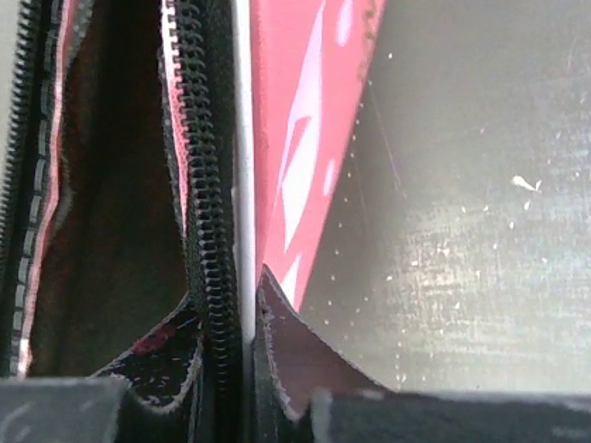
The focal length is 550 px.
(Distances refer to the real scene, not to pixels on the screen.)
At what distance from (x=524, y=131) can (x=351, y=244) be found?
0.333ft

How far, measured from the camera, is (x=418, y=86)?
27.1 centimetres

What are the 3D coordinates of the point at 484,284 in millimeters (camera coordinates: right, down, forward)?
(94, 31, 285)

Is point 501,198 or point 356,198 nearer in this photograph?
point 501,198

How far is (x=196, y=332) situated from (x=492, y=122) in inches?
8.35

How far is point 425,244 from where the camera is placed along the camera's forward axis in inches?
11.40

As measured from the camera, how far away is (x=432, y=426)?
0.04 m

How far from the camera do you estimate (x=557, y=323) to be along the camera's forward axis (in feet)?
0.91

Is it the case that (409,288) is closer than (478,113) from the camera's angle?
No

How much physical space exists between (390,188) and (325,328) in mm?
90

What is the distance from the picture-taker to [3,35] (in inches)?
13.66

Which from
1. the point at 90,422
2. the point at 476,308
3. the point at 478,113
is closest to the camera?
the point at 90,422

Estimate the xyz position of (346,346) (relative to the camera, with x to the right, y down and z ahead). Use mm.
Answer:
(28, 70, 319)

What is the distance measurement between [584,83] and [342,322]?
0.17m

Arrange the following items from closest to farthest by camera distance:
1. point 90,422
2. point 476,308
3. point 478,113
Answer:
point 90,422
point 478,113
point 476,308

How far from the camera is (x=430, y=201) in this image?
283mm

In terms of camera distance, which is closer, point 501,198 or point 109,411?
point 109,411

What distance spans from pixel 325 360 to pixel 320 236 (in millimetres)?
224

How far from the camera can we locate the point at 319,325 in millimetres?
321

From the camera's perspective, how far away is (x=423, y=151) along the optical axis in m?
0.28

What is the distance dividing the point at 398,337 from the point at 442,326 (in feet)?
0.08

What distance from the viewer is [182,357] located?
0.275 ft

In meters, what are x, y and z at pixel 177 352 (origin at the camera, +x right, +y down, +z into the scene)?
(-0.019, 0.020, 0.086)
